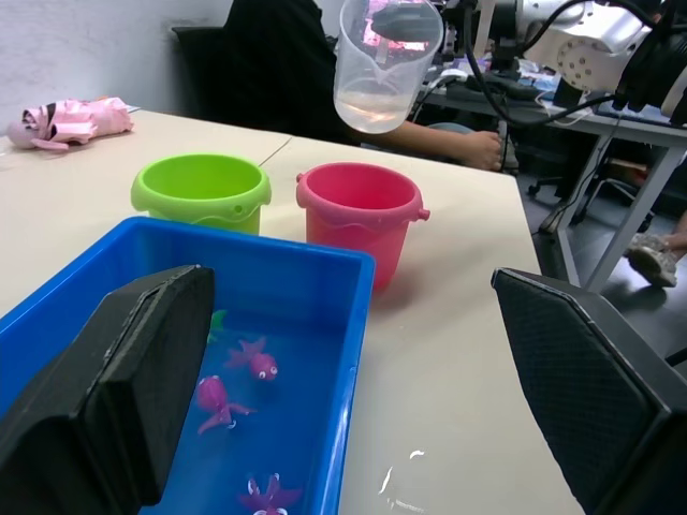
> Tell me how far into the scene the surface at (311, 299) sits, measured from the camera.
31.9 centimeters
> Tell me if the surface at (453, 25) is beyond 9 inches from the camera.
Yes
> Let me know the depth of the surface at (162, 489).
7.0 centimeters
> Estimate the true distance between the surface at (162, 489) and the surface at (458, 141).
101.7 centimeters
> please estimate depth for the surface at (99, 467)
5.8 centimeters
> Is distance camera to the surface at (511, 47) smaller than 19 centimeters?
No
